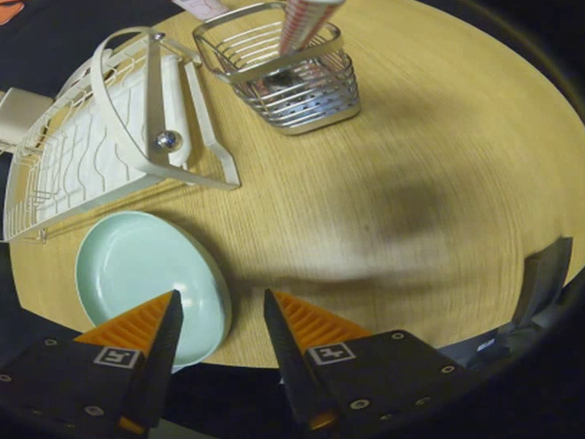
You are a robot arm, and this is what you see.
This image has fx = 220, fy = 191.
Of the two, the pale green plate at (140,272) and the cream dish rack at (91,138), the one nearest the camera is the pale green plate.
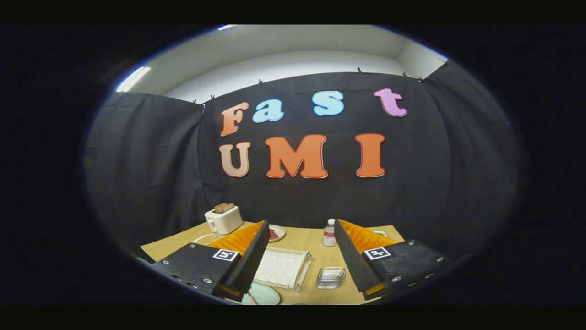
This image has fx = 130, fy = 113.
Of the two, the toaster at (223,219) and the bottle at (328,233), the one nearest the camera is the bottle.
